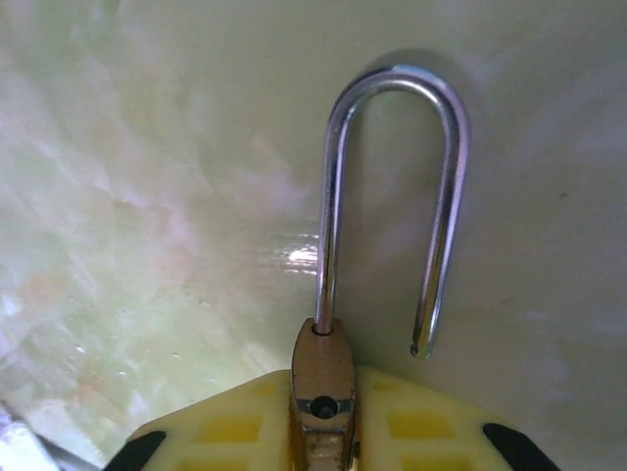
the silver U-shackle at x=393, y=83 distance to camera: 60mm.
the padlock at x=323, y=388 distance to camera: 74mm.
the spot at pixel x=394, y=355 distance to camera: 85mm.
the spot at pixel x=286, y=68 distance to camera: 70mm.
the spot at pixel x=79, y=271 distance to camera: 138mm.
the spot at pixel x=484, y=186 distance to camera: 62mm.
